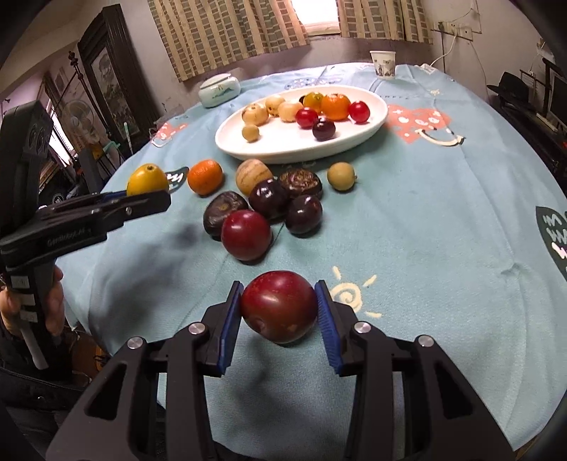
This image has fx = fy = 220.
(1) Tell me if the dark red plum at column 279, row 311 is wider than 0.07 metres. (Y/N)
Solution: N.
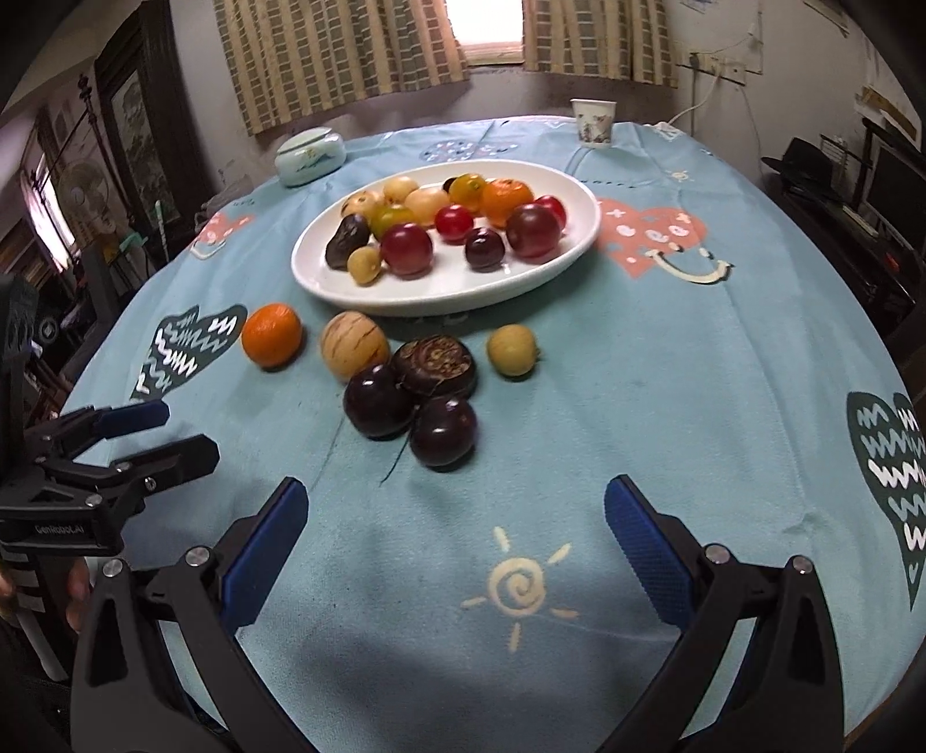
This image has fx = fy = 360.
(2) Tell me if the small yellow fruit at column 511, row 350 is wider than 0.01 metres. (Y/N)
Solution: Y.
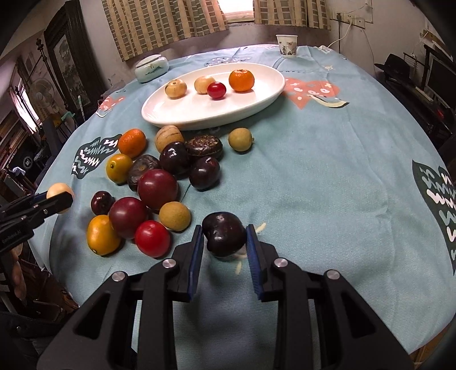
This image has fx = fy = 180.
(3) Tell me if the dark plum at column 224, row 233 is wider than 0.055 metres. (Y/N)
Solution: N.
